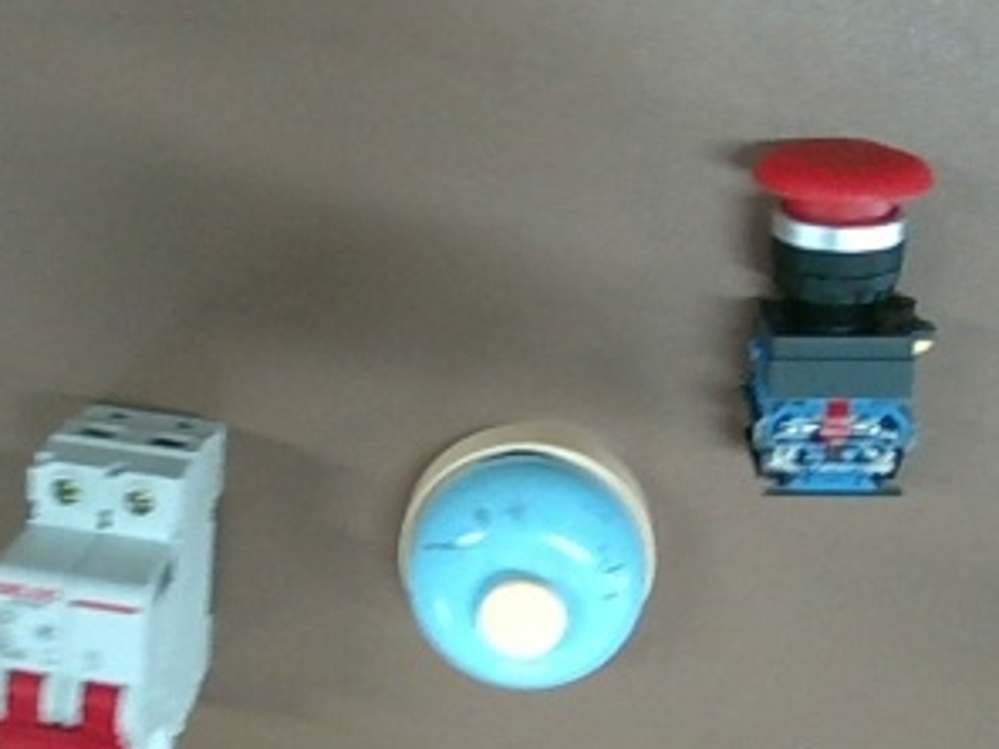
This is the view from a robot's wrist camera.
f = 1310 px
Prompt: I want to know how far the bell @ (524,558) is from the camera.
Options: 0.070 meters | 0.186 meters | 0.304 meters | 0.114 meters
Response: 0.304 meters

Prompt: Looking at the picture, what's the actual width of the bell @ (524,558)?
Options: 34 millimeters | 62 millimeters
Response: 62 millimeters

